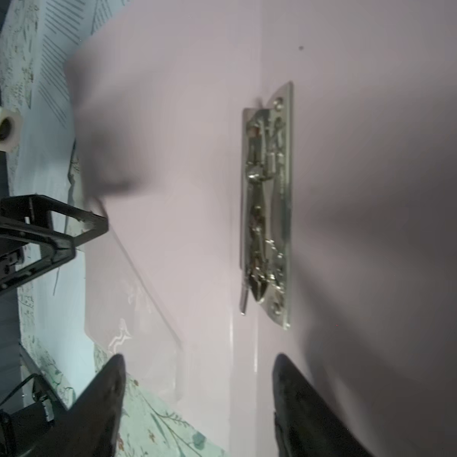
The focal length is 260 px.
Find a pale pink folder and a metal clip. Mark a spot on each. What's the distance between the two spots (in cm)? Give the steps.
Pale pink folder: pixel (430, 337), depth ≈ 9.6 cm
Metal clip: pixel (267, 122), depth ≈ 13.4 cm
Difference in the image plane ≈ 10.3 cm
Depth difference = 13.4 − 9.6 = 3.8 cm
Distance = √(difference in the image plane² + depth difference²) = √(10.3² + 3.8²) = 11.0 cm
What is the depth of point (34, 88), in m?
0.43
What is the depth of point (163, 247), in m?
0.21
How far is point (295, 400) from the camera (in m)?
0.07
